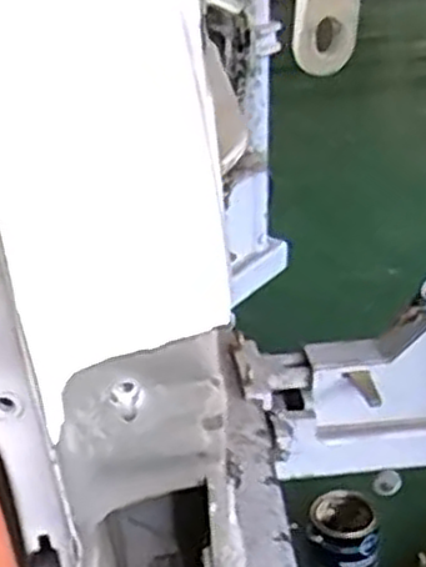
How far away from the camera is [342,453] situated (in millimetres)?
1774

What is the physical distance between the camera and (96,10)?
337 millimetres

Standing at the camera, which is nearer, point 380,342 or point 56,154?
point 56,154

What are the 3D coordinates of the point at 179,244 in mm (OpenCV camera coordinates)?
(-15, -17, 371)

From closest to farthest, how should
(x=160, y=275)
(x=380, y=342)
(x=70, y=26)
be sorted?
(x=70, y=26)
(x=160, y=275)
(x=380, y=342)

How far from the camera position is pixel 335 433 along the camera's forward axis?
1760 millimetres

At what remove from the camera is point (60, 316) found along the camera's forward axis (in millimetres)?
375

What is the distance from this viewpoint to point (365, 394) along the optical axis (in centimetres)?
172.8

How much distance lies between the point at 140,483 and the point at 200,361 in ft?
0.260

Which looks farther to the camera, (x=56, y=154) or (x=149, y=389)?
(x=149, y=389)

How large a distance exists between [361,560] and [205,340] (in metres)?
1.649

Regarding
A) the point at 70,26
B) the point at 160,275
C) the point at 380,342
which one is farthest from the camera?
the point at 380,342

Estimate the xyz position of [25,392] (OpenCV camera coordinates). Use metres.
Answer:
(-0.078, 0.046, 0.353)

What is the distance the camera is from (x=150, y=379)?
403 millimetres

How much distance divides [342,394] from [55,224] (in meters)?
1.459

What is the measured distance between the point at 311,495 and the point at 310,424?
12.97 inches

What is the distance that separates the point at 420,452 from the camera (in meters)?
1.801

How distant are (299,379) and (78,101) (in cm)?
148.1

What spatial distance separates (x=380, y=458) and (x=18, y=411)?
152.0cm

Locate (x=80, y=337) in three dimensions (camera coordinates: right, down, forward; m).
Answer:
(-0.059, 0.025, 0.382)

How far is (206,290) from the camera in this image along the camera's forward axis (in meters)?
0.382

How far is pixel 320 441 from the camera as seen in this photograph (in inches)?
69.56
